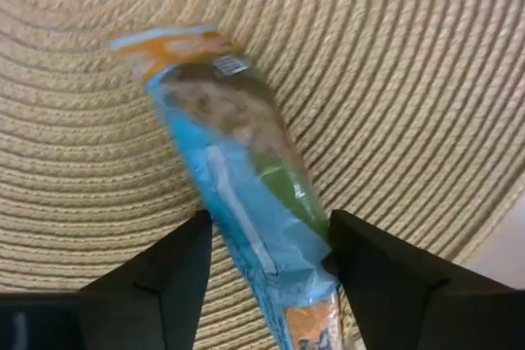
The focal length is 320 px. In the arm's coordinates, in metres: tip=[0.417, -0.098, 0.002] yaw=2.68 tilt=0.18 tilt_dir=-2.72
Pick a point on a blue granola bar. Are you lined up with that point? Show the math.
Blue granola bar: pixel (245, 185)
Where the gripper would land: (278, 226)
Error right in the picture ≈ -0.013 m
Error up in the picture ≈ 0.019 m
Picture right, in the arm's axes = (cos(yaw), sin(yaw)) = (cos(2.68), sin(2.68)) = (-0.895, 0.445)
Picture up, in the arm's axes = (-sin(yaw), cos(yaw)) = (-0.445, -0.895)
Move = error right × picture right + error up × picture up = -0.013 × (-0.895, 0.445) + 0.019 × (-0.445, -0.895) = (0.003, -0.023) m
Target = tip + move = (0.417, -0.098) + (0.003, -0.023) = (0.420, -0.121) m
Length of the move = √(0.003² + (-0.023)²) = 0.023 m
Lined up (within 0.02 m)? 0.023 ≥ 0.02, so no
